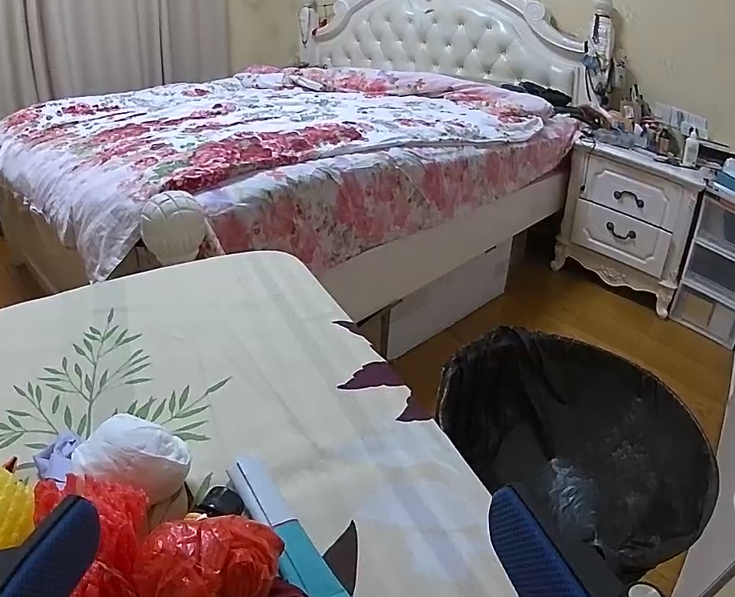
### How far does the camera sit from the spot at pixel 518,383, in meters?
0.491 m or so.

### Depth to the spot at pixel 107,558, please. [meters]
The depth is 0.141 m.

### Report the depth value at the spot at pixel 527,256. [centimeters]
202.7 cm, roughly.

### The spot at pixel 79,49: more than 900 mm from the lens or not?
Yes.

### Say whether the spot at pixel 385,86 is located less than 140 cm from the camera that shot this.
No.

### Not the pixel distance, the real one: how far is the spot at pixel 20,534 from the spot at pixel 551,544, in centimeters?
About 20.4 cm, straight-line.

